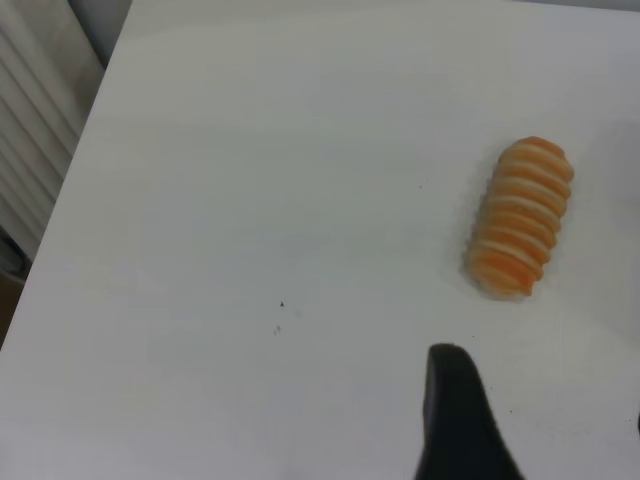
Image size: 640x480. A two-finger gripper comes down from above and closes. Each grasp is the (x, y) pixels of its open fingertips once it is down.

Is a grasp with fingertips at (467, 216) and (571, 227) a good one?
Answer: Yes

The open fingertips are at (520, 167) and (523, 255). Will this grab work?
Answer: No

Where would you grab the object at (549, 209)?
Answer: [[469, 204], [570, 235]]

